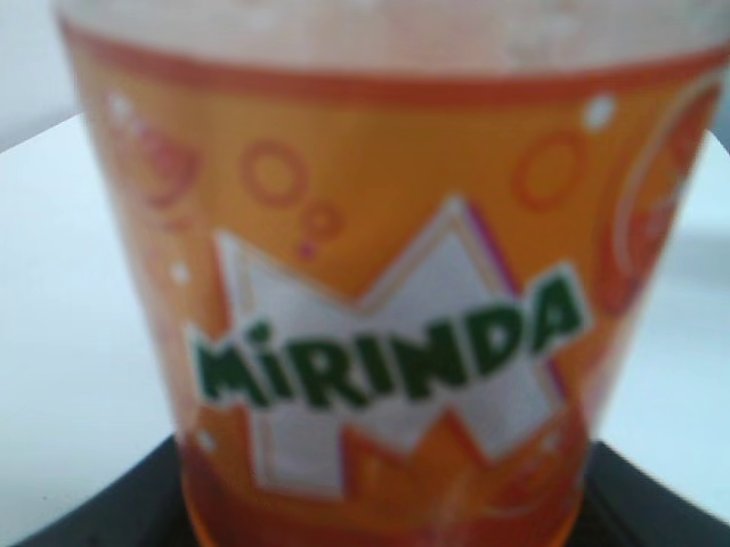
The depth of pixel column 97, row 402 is 242 mm.
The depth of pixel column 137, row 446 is 224 mm.
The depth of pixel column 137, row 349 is 267 mm.
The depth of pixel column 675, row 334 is 272 mm.
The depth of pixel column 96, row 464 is 218 mm.
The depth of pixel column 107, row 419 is 235 mm.
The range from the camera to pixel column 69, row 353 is 266 mm.
